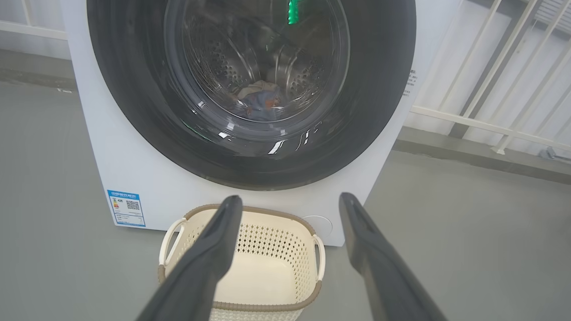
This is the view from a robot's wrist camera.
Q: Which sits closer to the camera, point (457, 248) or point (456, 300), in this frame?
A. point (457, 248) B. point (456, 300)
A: B. point (456, 300)
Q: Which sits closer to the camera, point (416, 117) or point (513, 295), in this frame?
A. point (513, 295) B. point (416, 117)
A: A. point (513, 295)
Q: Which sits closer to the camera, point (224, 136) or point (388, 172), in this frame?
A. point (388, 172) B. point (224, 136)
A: B. point (224, 136)
